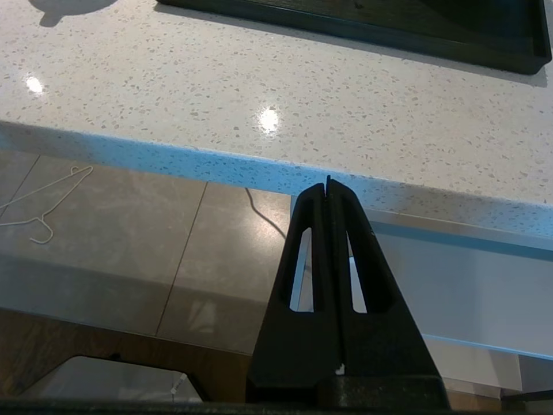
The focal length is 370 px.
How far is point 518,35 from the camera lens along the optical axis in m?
0.280

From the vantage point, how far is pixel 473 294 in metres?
0.518

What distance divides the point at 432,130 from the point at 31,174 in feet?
4.825

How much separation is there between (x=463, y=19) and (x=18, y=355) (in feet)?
4.364

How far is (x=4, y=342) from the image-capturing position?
1103mm

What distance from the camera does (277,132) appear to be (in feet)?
0.818

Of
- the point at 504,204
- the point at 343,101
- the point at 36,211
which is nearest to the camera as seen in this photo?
the point at 504,204

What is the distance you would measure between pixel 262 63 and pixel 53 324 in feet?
3.776

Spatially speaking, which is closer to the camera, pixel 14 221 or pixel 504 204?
pixel 504 204

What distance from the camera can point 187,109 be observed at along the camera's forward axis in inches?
10.38

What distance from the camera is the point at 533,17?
290 millimetres

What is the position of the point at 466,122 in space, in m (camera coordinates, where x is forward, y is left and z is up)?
(0.246, -0.131, 0.059)

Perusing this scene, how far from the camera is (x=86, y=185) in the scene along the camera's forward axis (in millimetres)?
1312

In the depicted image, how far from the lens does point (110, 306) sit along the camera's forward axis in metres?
1.137

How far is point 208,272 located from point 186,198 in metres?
0.271

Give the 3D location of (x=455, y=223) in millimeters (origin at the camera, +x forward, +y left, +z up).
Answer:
(238, -120, -11)

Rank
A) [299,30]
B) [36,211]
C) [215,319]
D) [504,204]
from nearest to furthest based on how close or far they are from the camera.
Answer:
1. [504,204]
2. [299,30]
3. [215,319]
4. [36,211]

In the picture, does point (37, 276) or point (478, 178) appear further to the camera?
point (37, 276)

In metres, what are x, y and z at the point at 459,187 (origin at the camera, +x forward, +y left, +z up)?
(0.220, -0.113, 0.012)

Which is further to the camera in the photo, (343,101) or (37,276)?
(37,276)

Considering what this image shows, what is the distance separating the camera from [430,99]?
0.847 ft

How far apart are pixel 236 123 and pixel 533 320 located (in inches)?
20.17

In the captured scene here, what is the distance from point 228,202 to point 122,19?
0.949 meters
